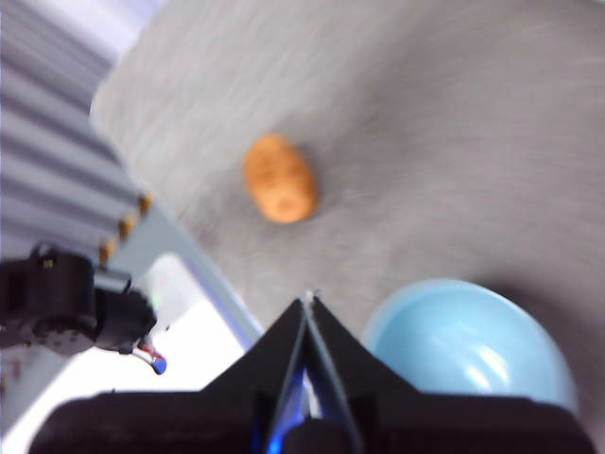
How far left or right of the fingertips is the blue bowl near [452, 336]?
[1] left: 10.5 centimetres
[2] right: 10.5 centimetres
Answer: 2
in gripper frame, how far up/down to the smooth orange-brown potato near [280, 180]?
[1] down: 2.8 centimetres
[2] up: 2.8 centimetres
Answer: 1
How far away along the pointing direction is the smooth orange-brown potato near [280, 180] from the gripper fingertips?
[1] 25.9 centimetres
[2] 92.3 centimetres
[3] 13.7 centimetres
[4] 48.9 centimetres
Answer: 1
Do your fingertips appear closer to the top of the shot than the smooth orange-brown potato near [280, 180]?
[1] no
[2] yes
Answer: 1
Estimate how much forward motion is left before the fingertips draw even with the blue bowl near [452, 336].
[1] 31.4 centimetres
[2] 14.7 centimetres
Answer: 2
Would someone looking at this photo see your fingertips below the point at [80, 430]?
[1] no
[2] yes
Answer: 1
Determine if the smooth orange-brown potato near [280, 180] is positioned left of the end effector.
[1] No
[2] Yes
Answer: 2
